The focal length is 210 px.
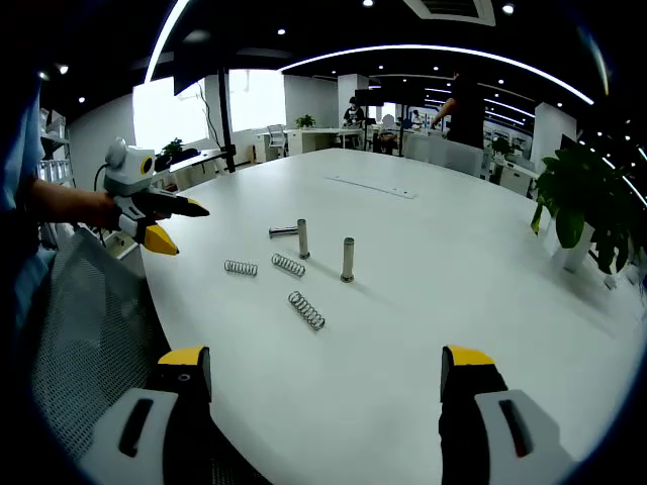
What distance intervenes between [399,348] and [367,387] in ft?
0.173

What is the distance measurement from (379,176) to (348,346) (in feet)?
2.022

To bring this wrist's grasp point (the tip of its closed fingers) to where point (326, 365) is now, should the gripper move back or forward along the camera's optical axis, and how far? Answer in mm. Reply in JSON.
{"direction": "forward", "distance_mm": 49}

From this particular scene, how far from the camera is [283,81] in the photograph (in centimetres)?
397.6

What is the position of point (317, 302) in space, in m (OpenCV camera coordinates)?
(-0.011, 0.060, 0.240)

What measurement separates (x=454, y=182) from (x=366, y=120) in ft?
11.270

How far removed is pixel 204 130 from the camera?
10.818ft

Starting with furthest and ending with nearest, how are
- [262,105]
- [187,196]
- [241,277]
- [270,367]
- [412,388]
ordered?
1. [262,105]
2. [187,196]
3. [241,277]
4. [270,367]
5. [412,388]

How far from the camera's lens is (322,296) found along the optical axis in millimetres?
248

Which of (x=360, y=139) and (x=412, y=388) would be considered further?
(x=360, y=139)

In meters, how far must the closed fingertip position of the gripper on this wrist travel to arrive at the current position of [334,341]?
0.077

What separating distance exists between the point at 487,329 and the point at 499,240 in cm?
26.0

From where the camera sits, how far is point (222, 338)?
0.635 feet

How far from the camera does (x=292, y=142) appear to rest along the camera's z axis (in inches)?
143.57

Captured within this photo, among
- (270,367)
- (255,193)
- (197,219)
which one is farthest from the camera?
(255,193)

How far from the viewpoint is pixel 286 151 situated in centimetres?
398.0

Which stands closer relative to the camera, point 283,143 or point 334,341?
point 334,341

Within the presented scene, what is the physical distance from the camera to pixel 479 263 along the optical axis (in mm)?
286

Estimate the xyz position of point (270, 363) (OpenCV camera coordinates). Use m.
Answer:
(-0.053, 0.106, 0.175)

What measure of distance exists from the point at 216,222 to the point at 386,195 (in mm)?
417

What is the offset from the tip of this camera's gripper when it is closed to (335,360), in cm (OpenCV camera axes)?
(0.3, 4.0, 5.3)

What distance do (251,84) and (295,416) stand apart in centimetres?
540.0

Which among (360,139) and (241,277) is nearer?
(241,277)

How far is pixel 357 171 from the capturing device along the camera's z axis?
0.741 metres

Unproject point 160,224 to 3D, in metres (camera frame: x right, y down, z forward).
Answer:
(-0.449, -0.069, 0.442)

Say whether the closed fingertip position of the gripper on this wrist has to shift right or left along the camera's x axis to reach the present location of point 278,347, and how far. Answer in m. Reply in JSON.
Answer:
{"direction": "left", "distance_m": 0.052}

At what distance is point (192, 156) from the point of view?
1755 mm
